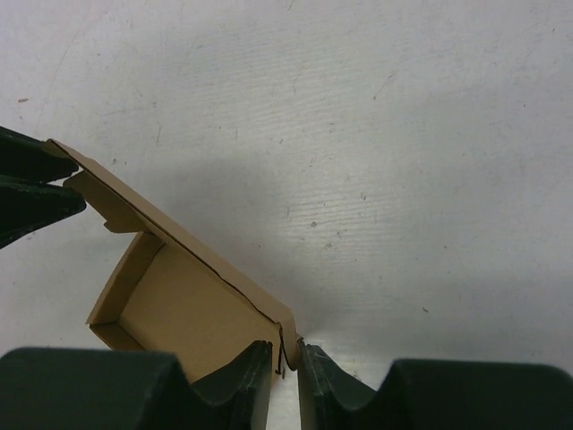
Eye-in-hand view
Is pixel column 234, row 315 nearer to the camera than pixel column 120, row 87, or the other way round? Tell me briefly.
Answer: That's pixel column 234, row 315.
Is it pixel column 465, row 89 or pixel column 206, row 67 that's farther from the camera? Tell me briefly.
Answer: Pixel column 206, row 67 is the more distant one.
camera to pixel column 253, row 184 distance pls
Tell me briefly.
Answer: Maybe 25.0 centimetres.
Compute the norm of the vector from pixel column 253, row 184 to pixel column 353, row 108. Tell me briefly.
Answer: It comes to 8.5 centimetres.
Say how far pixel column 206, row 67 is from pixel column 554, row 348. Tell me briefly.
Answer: Around 29.0 centimetres.
